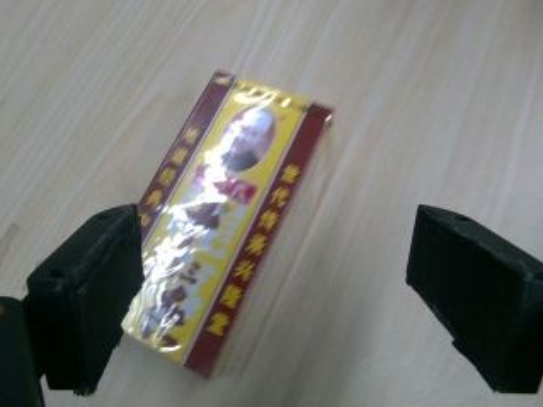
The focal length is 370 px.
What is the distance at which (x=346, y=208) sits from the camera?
17.4 centimetres

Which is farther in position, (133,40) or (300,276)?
(133,40)

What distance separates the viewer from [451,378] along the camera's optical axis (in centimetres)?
14.9

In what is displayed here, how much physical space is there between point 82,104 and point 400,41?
0.587 ft

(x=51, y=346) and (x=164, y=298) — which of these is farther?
(x=164, y=298)

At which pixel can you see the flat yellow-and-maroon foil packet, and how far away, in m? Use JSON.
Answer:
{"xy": [227, 220], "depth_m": 0.149}

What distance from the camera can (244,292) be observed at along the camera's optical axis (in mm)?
140

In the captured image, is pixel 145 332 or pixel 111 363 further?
pixel 111 363

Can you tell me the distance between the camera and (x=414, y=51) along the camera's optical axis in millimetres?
199

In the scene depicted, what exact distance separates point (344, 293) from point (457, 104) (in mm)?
108

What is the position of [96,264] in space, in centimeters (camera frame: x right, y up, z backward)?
(-3.4, -1.2, -7.0)

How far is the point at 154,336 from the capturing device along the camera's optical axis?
13.7 centimetres

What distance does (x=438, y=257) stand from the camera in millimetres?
89

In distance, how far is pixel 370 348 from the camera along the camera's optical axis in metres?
0.155

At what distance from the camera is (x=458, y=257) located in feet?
0.269

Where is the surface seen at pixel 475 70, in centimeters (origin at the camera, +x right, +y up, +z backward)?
(10.2, 6.7, -19.3)

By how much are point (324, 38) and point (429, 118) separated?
72 millimetres
